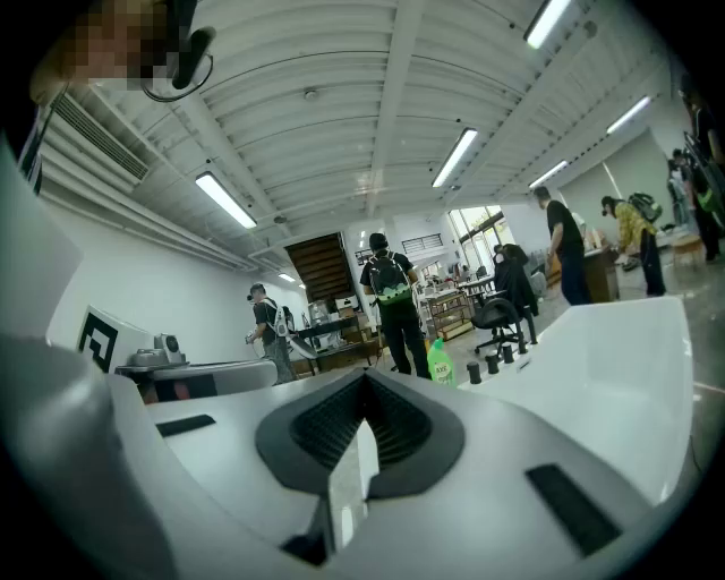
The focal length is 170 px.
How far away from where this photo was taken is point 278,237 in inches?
135.50

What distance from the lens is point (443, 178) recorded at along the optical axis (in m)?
2.34

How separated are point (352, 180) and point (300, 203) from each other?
3.169 feet

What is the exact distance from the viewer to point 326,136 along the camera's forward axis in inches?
62.84

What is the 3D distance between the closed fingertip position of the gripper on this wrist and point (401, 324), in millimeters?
1461

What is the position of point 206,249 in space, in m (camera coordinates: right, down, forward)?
(-2.910, -0.682, 2.472)

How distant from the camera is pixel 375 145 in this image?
181.1cm

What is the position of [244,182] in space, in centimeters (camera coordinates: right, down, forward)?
(-151.9, -130.8, 170.8)

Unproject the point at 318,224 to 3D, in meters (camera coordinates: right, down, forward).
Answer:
(-0.933, -1.259, 3.319)

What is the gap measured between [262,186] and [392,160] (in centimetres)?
193.3

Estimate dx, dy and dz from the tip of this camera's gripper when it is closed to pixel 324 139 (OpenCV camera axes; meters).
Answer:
(-0.467, -1.782, 1.527)

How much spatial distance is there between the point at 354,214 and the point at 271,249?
6.251ft

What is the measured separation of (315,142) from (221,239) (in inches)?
102.69

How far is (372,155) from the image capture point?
2061mm

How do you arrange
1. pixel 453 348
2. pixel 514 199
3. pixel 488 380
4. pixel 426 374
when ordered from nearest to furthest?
pixel 488 380 < pixel 426 374 < pixel 453 348 < pixel 514 199

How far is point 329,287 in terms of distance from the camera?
4.63 m

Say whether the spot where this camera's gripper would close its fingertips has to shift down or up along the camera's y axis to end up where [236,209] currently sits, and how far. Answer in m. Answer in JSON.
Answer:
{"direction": "up", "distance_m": 1.026}

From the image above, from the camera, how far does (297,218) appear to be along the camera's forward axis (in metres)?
3.09

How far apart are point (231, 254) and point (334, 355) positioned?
2.85 m

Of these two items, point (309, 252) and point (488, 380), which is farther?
point (309, 252)

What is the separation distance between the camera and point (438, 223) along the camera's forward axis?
4983 millimetres

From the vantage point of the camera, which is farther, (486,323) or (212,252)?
(212,252)

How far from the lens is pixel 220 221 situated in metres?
2.30

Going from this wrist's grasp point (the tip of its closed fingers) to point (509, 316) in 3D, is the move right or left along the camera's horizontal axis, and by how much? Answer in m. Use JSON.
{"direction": "right", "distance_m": 1.466}

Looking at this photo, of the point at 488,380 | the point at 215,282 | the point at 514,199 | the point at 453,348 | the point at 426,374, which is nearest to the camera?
the point at 488,380

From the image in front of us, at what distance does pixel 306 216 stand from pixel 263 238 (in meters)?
1.08

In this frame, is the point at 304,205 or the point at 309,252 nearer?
the point at 304,205
